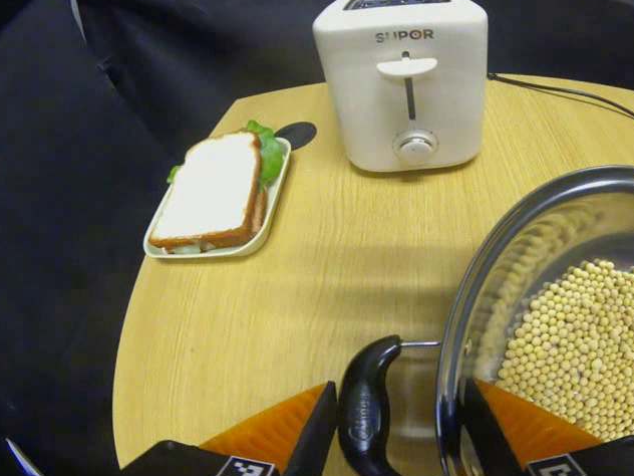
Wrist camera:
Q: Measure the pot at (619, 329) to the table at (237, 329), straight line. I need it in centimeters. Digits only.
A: 27.0
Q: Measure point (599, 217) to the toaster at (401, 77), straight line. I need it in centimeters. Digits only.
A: 16.3
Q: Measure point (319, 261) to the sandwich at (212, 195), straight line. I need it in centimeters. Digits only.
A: 11.5
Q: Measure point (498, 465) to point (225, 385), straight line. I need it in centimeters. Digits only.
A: 18.7
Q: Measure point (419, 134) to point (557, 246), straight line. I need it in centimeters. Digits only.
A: 13.5
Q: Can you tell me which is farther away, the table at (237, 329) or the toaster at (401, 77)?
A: table
